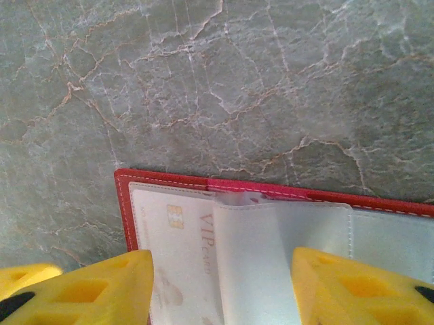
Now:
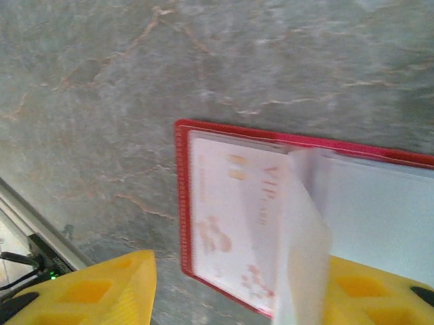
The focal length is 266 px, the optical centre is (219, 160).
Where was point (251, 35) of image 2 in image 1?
[147, 119]
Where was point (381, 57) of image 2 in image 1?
[242, 150]
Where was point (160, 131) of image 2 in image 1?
[84, 192]
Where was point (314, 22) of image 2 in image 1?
[192, 116]
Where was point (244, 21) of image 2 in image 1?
[140, 106]
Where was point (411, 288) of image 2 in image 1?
on the gripper
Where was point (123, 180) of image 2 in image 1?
[57, 233]
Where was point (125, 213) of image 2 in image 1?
[63, 264]
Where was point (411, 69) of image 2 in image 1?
[264, 162]
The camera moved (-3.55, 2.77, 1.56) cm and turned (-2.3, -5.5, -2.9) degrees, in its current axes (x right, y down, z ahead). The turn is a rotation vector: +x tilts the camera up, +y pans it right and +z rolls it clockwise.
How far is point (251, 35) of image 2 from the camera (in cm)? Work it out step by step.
Match in image 1: (147, 119)
Lens distortion: small
Without the rotation = (147, 119) rotated by (2.3, 5.5, 2.9) degrees = (176, 106)
Shift in x = 176 - 251 = -75 px
Pixels from centre = 176 - 219 = -43 px
Depth = (focal length * move right - pixels from centre * move ahead) / shift = (266 * (-3.55) - (-43) * 1.56) / (-75) = (-944.3 - (-67.08)) / (-75) = -877.22 / (-75) = 11.7 cm
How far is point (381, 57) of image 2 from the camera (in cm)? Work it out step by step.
Match in image 1: (242, 150)
Lens distortion: small
Without the rotation = (242, 150) rotated by (2.3, 5.5, 2.9) degrees = (269, 141)
Shift in x = 269 - 381 = -112 px
Pixels from centre = 269 - 219 = 50 px
Depth = (focal length * move right - pixels from centre * move ahead) / shift = (266 * (-3.55) - 50 * 1.56) / (-112) = (-944.3 - 78) / (-112) = -1022.3 / (-112) = 9.1 cm
